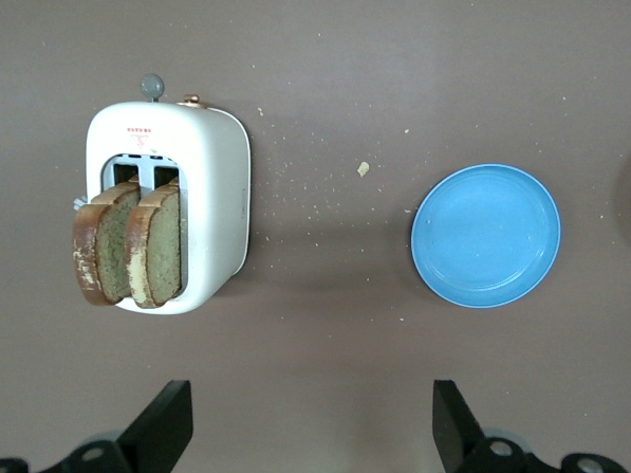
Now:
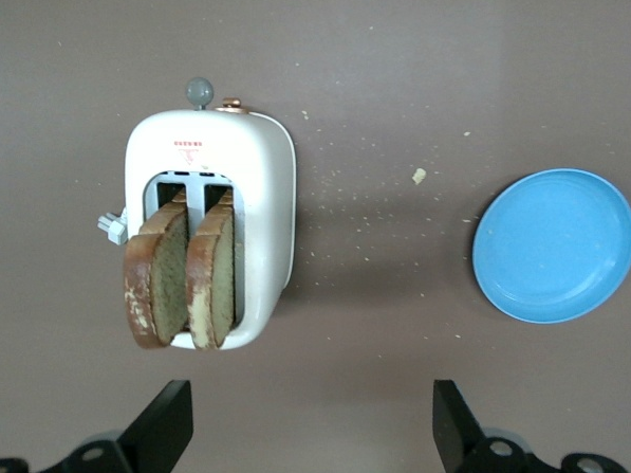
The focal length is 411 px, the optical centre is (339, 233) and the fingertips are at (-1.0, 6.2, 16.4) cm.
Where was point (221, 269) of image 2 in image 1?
[162, 238]
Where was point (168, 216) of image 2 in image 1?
[119, 191]
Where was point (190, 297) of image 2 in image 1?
[128, 257]
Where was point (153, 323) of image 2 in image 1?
[98, 280]
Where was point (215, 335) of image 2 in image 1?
[152, 293]
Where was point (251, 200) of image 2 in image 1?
[194, 181]
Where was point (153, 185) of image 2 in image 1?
[110, 166]
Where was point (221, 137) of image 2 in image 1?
[167, 124]
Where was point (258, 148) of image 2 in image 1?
[200, 135]
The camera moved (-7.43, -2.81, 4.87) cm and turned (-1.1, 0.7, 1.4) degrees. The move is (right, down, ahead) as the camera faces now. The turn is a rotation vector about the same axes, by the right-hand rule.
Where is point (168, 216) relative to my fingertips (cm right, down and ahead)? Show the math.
Match in image 1: (119, 191)
Lens distortion: small
Without the rotation = (119, 191) rotated by (1.1, -0.7, -1.4) degrees = (111, 188)
Disparity in x = 111 − 168 = -57 px
Pixels from centre = 111 − 339 = -228 px
Depth = (focal length × move right − pixels from centre × move ahead) / disparity = (411 × (-7.43) − (-228) × 4.87) / (-57) = (-3053.73 − (-1110.36)) / (-57) = -1943.37 / (-57) = 34.1 cm
Right of the camera = (x − centre x) × depth / focal length = (168 − 339) × 34.1 / 411 = -14.2 cm
Down from the camera = (y − centre y) × depth / focal length = (216 − 233) × 34.1 / 411 = -1.4 cm
Offset = (right, down, depth) − fingertips = (-14.2, -1.4, 34.1) − (-1.0, 6.2, 16.4) = (-13.2, -7.6, 17.7) cm
Is that point where the fingertips would close? no
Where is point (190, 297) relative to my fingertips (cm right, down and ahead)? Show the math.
Match in image 1: (128, 257)
Lens distortion: small
Without the rotation = (128, 257) rotated by (1.1, -0.7, -1.4) degrees = (122, 254)
Disparity in x = 122 − 190 = -68 px
Pixels from centre = 122 − 339 = -217 px
Depth = (focal length × move right − pixels from centre × move ahead) / disparity = (411 × (-7.43) − (-217) × 4.87) / (-68) = (-3053.73 − (-1056.79)) / (-68) = -1996.94 / (-68) = 29.4 cm
Right of the camera = (x − centre x) × depth / focal length = (190 − 339) × 29.4 / 411 = -10.7 cm
Down from the camera = (y − centre y) × depth / focal length = (297 − 233) × 29.4 / 411 = 4.6 cm
Offset = (right, down, depth) − fingertips = (-10.7, 4.6, 29.4) − (-1.0, 6.2, 16.4) = (-9.7, -1.6, 13.0) cm
Is that point where the fingertips would close? no
